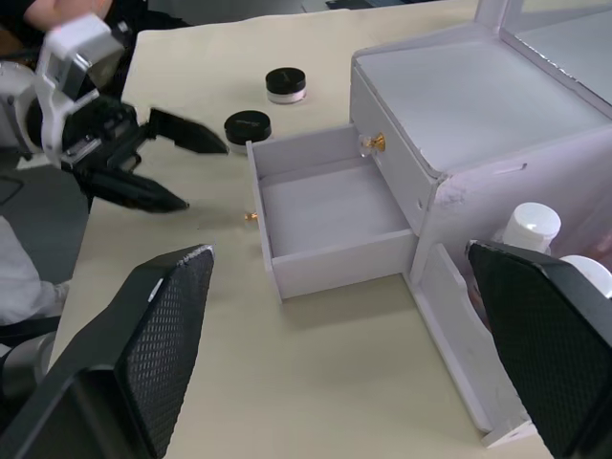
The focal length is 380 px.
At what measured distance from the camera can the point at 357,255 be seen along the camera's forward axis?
271 millimetres

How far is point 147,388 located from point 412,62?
1.025 feet

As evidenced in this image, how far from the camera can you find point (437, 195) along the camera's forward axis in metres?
0.22

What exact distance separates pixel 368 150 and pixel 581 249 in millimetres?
168

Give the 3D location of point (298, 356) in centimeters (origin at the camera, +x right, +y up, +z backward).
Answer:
(-0.4, -9.6, -27.1)

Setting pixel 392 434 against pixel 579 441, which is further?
pixel 392 434

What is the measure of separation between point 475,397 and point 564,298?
201 mm

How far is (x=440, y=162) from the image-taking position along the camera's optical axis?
0.714 feet

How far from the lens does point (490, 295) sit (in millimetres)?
93

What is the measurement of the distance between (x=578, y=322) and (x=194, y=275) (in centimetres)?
7.5

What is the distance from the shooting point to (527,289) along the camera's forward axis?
77 millimetres

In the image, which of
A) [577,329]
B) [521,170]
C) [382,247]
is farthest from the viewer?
[382,247]

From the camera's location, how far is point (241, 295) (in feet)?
1.00

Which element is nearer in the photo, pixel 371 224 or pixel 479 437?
pixel 479 437

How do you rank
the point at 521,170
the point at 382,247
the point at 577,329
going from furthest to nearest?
the point at 382,247 → the point at 521,170 → the point at 577,329

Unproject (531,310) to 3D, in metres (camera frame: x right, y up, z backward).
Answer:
(0.046, -0.018, -0.075)

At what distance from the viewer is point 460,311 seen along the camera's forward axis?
0.23m

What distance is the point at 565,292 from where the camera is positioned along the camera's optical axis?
0.221 feet

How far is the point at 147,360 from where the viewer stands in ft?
0.20

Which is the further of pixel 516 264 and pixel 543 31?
pixel 543 31

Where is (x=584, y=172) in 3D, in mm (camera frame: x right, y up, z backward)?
(179, 32, -236)

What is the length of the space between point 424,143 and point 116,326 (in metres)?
0.21
